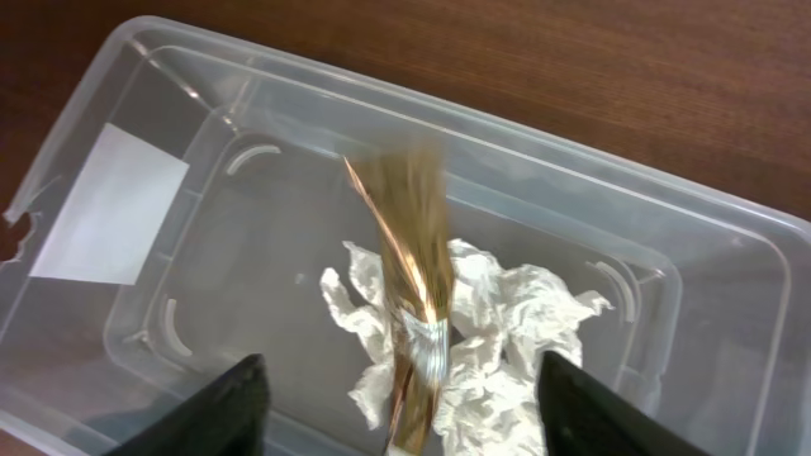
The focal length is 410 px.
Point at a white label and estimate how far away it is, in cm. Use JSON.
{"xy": [110, 217], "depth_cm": 22.1}
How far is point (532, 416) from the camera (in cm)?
22.4
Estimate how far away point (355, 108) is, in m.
0.200
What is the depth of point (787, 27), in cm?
27.3
